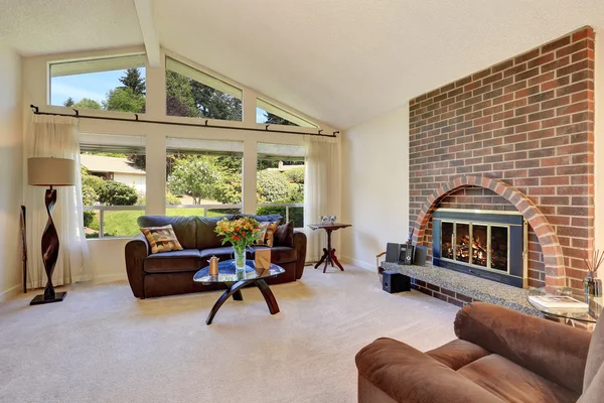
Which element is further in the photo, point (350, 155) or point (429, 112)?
point (350, 155)

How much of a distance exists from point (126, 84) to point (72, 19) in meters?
1.06

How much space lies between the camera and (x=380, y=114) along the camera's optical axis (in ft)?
14.3

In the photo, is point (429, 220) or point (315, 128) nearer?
point (429, 220)

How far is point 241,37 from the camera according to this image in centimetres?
348

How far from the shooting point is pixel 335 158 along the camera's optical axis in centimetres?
525

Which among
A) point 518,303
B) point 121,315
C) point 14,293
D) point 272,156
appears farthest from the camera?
point 272,156

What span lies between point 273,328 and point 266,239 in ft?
5.48

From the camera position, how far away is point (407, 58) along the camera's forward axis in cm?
298

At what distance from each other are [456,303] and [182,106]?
441 centimetres

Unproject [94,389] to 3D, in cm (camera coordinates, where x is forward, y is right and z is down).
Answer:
(175, -121, 109)

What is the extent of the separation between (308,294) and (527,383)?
2423 millimetres

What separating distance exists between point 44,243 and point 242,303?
2286mm

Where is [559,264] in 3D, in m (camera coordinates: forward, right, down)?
(2.28, 1.94, 0.48)

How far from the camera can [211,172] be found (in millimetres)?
4680

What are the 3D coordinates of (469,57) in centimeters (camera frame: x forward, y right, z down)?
(273, 152, -130)

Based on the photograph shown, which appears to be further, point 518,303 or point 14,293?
point 14,293

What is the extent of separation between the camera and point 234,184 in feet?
15.8

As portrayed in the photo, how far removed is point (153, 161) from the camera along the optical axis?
4281 millimetres

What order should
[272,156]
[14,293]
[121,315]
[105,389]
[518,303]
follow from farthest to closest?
[272,156]
[14,293]
[121,315]
[518,303]
[105,389]

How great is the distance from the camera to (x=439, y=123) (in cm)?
341

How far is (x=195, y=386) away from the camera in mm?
1777

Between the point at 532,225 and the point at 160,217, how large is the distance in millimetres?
4048
